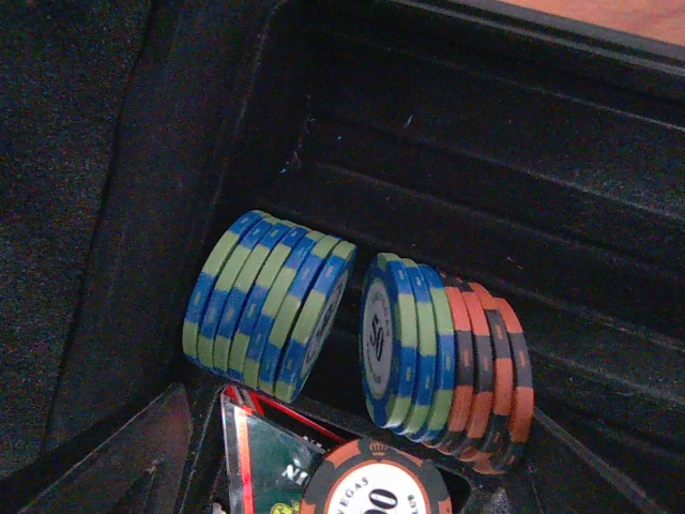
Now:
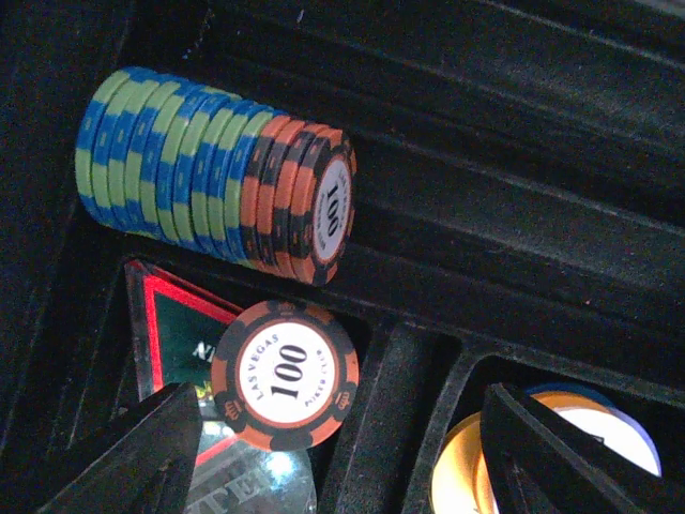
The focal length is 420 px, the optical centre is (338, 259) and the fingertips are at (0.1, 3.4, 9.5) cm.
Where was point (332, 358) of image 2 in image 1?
[425, 506]
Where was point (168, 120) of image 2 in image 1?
[279, 301]
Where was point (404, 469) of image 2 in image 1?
out of view
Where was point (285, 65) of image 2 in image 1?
[387, 175]
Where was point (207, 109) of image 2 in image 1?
[323, 285]
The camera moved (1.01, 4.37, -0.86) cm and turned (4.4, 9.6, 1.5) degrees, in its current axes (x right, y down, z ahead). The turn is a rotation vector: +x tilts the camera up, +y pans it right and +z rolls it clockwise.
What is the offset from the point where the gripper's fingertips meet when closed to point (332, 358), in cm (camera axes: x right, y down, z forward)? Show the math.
In image 1: (425, 506)
Lens distortion: small
Corrected for the turn = (425, 506) rotated by (-4.4, -9.6, -1.5) degrees = (363, 544)
Disparity in y = 544 - 358 = 186 px
Pixels from centre = 544 - 259 = 285 px
Depth = (focal length * move down - pixels from centre * move ahead) / disparity = (420 * 4.37 - 285 * (-0.86)) / 186 = (1835.4 - (-245.1)) / 186 = 2080.5 / 186 = 11.2 cm
Right of the camera = (x - centre x) * depth / focal length = (332 - 338) * 11.2 / 420 = -0.2 cm
Down from the camera = (y - centre y) * depth / focal length = (358 - 259) * 11.2 / 420 = 2.6 cm
Offset = (right, down, depth) - fingertips = (-0.2, 2.6, 11.2) - (0.1, 3.4, 9.5) = (-0.3, -0.8, 1.7) cm
Between the fingers? no
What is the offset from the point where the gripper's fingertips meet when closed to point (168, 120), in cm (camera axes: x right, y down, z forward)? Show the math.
In image 1: (279, 301)
Lens distortion: small
Corrected for the turn = (279, 301) rotated by (-4.4, -9.6, -1.5) degrees = (205, 339)
Disparity in y = 339 - 120 = 219 px
Pixels from centre = 339 - 259 = 80 px
Depth = (focal length * move down - pixels from centre * move ahead) / disparity = (420 * 4.37 - 80 * (-0.86)) / 219 = (1835.4 - (-68.8)) / 219 = 1904.2 / 219 = 8.7 cm
Right of the camera = (x - centre x) * depth / focal length = (168 - 338) * 8.7 / 420 = -3.5 cm
Down from the camera = (y - centre y) * depth / focal length = (120 - 259) * 8.7 / 420 = -2.9 cm
Offset = (right, down, depth) - fingertips = (-3.5, -2.9, 8.7) - (0.1, 3.4, 9.5) = (-3.6, -6.3, -0.8) cm
Between the fingers? no
